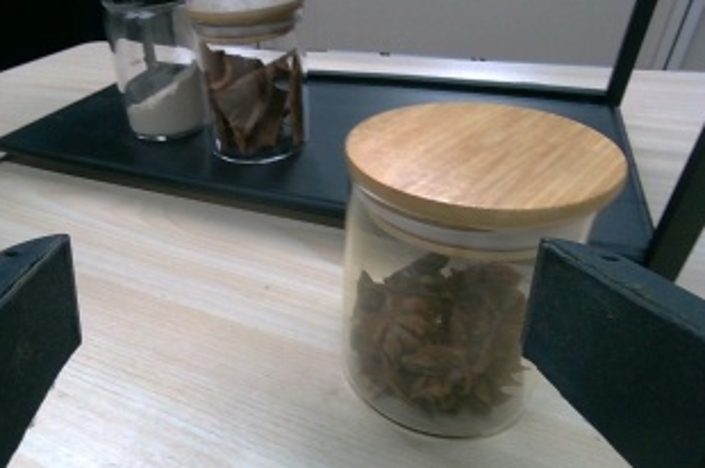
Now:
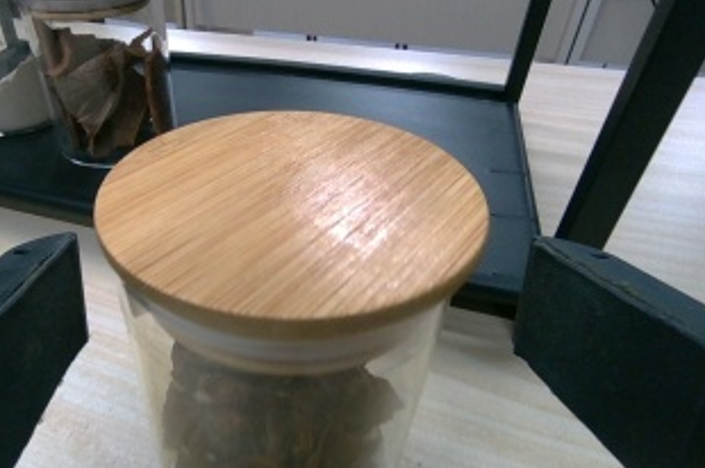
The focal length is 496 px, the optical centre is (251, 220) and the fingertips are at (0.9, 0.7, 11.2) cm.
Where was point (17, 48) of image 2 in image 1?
[167, 69]
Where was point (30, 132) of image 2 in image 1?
[183, 137]
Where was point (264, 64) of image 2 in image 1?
[374, 77]
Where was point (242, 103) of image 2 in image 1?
[363, 110]
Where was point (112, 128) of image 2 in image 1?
[257, 131]
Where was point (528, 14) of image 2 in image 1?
[632, 21]
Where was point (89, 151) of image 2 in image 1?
[240, 149]
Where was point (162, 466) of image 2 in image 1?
[350, 369]
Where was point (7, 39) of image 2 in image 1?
[149, 63]
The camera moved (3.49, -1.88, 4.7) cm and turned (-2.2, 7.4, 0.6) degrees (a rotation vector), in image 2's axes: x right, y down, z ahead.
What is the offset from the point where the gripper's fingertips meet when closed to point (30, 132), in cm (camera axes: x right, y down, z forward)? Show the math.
Same point in image 1: (183, 137)
Lens distortion: small
Corrected for the turn = (183, 137) rotated by (2.2, -7.4, -0.6) degrees = (114, 116)
Parallax in x = 114 - 30 = 84 px
Pixels from centre = 114 - 251 = -137 px
Depth = (focal length × move right - pixels from centre × move ahead) / parallax = (496 × 3.49 - (-137) × 4.7) / 84 = (1731.04 - (-643.9)) / 84 = 2374.94 / 84 = 28.3 cm
Right of the camera = (x - centre x) × depth / focal length = (30 - 251) × 28.3 / 496 = -12.6 cm
Down from the camera = (y - centre y) × depth / focal length = (132 - 220) × 28.3 / 496 = -5.0 cm
From the fingertips = (right, down, depth) - fingertips = (-12.6, -5.0, 28.3) - (0.9, 0.7, 11.2) = (-13.5, -5.7, 17.1) cm
Between the fingers? no
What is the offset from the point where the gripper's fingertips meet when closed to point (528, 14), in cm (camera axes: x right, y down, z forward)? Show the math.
Same point in image 1: (632, 21)
Lens distortion: small, but there's too little parallax to triangulate reliably
Estimated depth ≈ 27.9 cm
Right of the camera ≈ 15.7 cm
Down from the camera ≈ -11.7 cm
From the fingertips = (right, down, depth) - fingertips = (15.7, -11.7, 27.9) - (0.9, 0.7, 11.2) = (14.8, -12.4, 16.7) cm
Between the fingers? no
